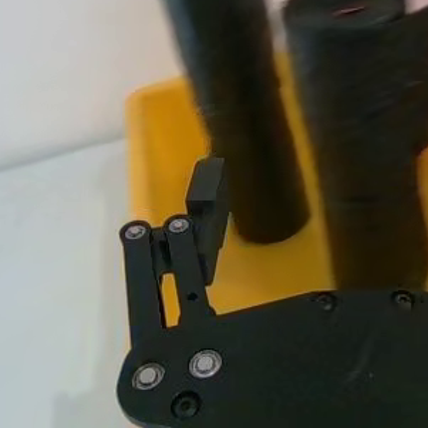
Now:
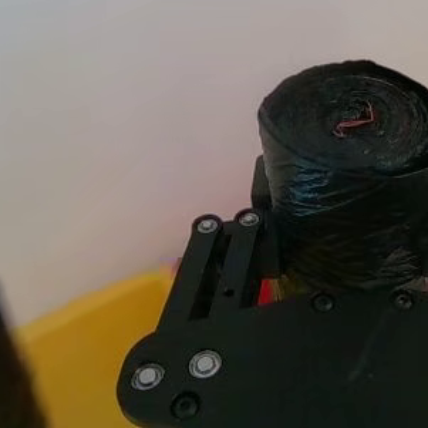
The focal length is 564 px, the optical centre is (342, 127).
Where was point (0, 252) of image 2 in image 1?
hidden
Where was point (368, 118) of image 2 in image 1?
moved
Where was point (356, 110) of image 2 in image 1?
moved
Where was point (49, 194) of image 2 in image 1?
out of view
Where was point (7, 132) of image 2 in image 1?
out of view
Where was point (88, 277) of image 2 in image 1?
hidden
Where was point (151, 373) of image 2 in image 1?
on the gripper
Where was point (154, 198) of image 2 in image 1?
out of view
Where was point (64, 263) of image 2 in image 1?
hidden
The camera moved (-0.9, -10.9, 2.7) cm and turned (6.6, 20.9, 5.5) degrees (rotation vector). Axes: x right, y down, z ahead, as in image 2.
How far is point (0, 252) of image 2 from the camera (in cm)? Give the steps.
Same point in image 1: hidden, so can't triangulate
Estimated depth ~ 36.7 cm
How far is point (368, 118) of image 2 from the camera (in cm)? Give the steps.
Same point in image 1: it moved, so can't triangulate
Estimated depth ~ 14.9 cm
